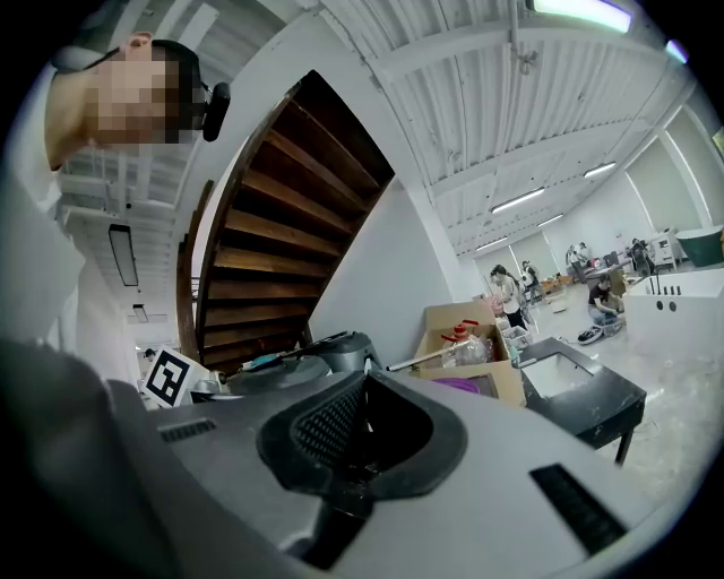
How far away from the viewer does the spot at pixel [480, 178] sit? Measure in m. Answer in JSON. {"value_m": 1.76}
quick q: the spot at pixel [304, 327] farther from cam than the spot at pixel [398, 204]? Answer in JSON. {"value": true}
The spot at pixel [309, 303] and the spot at pixel [398, 204]: distance? Measure in m. Answer in JSON. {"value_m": 1.52}
Tell me the distance between the camera and the spot at pixel [516, 369]. Measure in m. Answer in JSON. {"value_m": 0.60}
In this image, which is closer: the spot at pixel [493, 356] or the spot at pixel [465, 226]? Answer in JSON. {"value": "spot at pixel [493, 356]"}
Tell me the distance between the camera and the spot at pixel [309, 303]. Measure in m. Answer in JSON. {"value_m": 2.02}
The spot at pixel [516, 369] and the spot at pixel [465, 226]: distance? Measure in m. Answer in JSON. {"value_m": 3.60}
What is the true 3D distance from the spot at pixel [304, 327] to the spot at pixel [480, 178]? Measure in m. Answer in JSON. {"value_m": 3.04}
